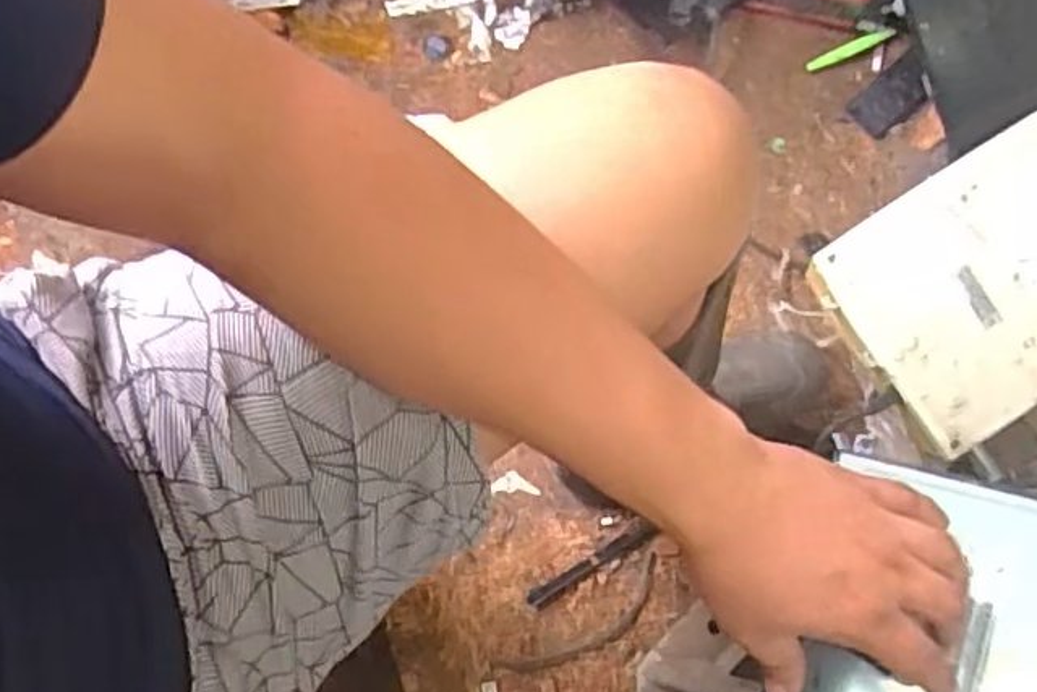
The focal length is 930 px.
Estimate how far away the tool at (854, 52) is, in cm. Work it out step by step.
Opposite edges: (805, 69), (894, 30)
True size parallel to the image plane ≈ 9.5 cm
Apparent size = √((894 - 805)² + (69 - 30)²) = 97 px
Distance from the camera = focal length × true size / apparent size = 930 × 9.5 / 97 = 91.1 cm
